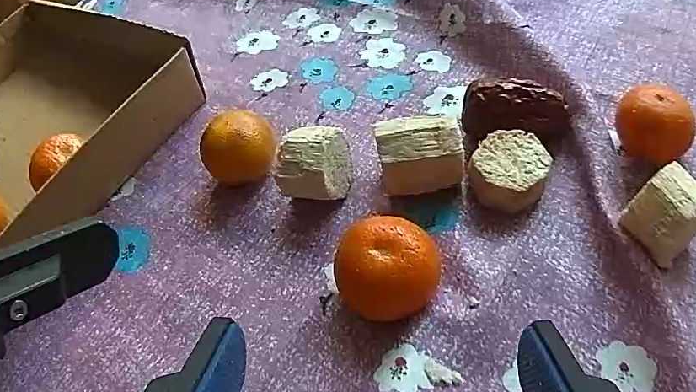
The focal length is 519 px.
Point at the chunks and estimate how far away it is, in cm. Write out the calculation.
Location: (418, 154)
Endpoints: (379, 160), (463, 149)
Size in pixels = √((463 - 379)² + (160 - 149)²) = 85 px
True size ≈ 3.1 cm
Depth = focal length × true size / size in pixels = 519 × 3.1 / 85 = 18.9 cm
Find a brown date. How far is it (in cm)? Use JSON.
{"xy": [514, 108], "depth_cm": 19.5}
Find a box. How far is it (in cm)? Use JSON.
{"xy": [152, 108], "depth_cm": 23.1}
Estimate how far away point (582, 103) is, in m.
0.200
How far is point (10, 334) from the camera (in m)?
0.187
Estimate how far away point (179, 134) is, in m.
0.250
